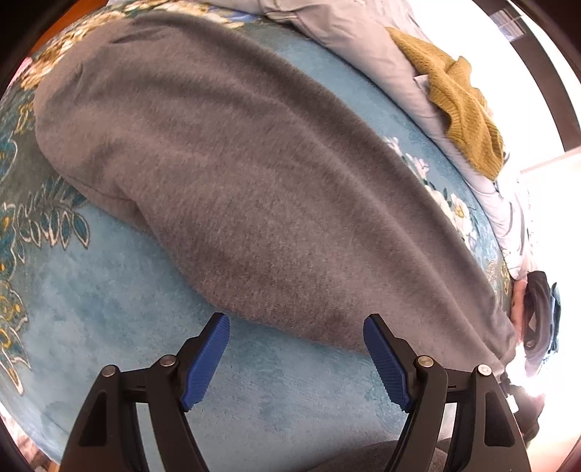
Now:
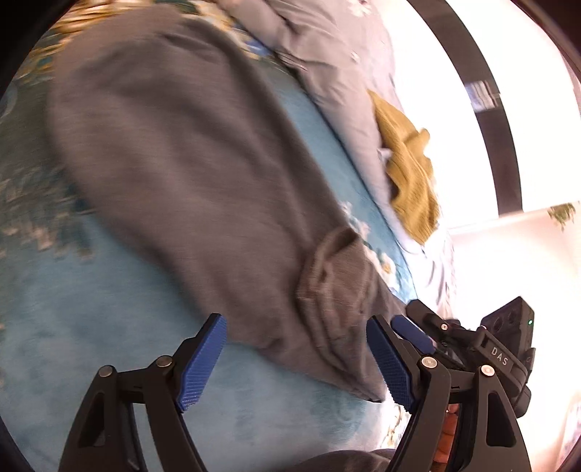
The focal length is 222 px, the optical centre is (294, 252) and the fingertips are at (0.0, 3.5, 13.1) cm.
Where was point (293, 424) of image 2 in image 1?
[342, 413]
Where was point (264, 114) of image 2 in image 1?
[254, 67]
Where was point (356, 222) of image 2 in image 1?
[410, 159]
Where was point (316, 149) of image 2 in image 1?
[338, 88]
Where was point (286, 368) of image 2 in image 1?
[328, 346]
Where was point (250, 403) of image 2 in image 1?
[278, 387]
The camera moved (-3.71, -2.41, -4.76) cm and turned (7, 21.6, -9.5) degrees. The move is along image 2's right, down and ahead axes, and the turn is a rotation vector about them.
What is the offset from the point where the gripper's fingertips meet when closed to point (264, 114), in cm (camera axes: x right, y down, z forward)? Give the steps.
Same point in image 1: (254, 67)
Lens distortion: too large to triangulate
Depth by eye ≈ 22.2 cm
Right of the camera ≈ -3.5 cm
Down from the camera ≈ -16.1 cm
Offset = (right, down, depth) − fingertips = (-3.5, -16.1, 22.2) − (0.0, 3.5, 13.1) = (-3.5, -19.6, 9.1) cm
Between the fingers? no
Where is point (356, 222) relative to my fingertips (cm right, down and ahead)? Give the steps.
Same point in image 1: (410, 159)
Lens distortion: too large to triangulate
Depth by eye ≈ 35.4 cm
Right of the camera ≈ 10.3 cm
Down from the camera ≈ -4.9 cm
Offset = (right, down, depth) − fingertips = (10.3, -4.9, 35.4) − (0.0, 3.5, 13.1) = (10.3, -8.4, 22.3) cm
Between the fingers? no
